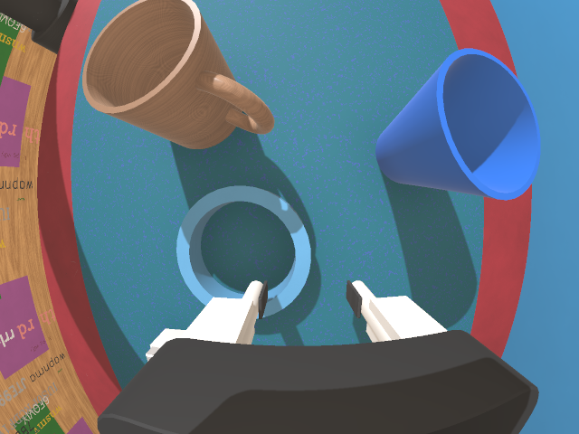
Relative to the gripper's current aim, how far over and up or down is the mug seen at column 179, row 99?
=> Left by 6.1 centimeters / up by 10.5 centimeters
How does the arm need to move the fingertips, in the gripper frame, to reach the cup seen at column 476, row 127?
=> Right by 10.4 centimeters / up by 10.5 centimeters / back by 3.3 centimeters
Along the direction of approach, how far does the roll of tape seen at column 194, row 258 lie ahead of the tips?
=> About 2.0 centimeters
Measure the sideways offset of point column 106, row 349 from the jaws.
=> Left by 22.2 centimeters
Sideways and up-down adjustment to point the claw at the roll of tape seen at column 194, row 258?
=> Left by 8.3 centimeters / up by 1.5 centimeters
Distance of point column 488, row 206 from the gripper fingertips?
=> About 18.9 centimeters
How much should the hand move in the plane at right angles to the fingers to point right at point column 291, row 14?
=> Left by 1.0 centimeters / up by 22.9 centimeters
